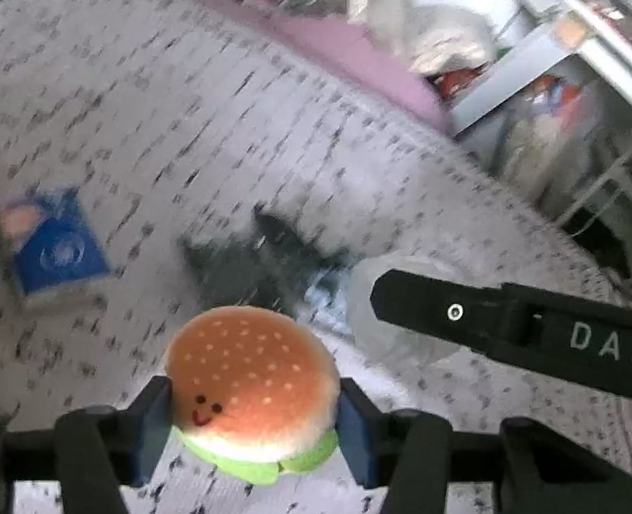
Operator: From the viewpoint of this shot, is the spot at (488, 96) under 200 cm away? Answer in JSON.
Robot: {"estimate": true}
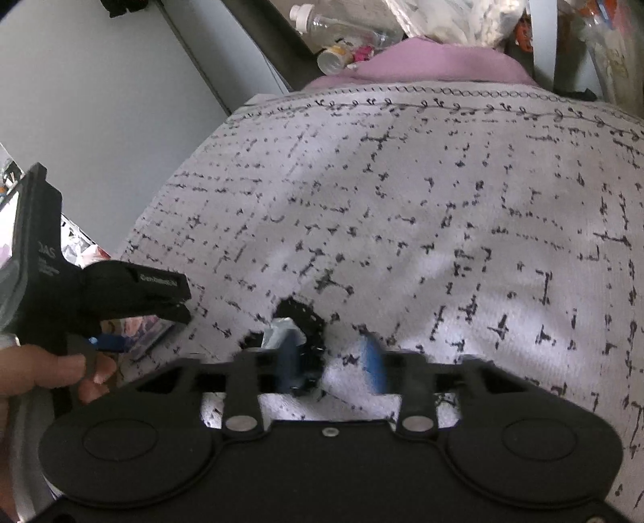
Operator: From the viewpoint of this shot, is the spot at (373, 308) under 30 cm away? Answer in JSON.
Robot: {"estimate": true}
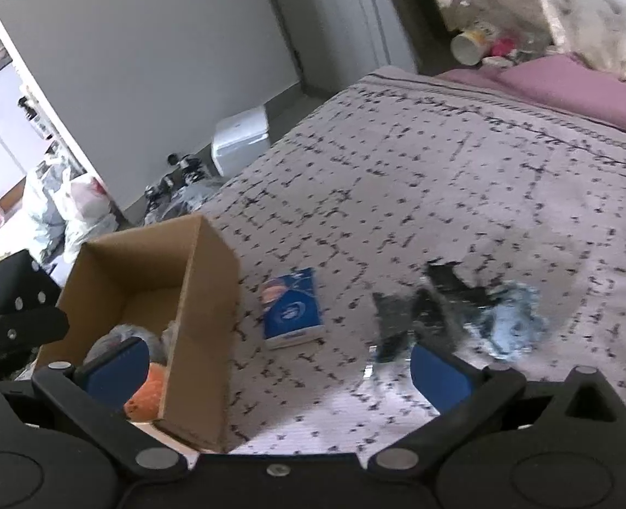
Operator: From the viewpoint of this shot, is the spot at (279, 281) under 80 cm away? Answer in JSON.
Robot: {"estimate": true}
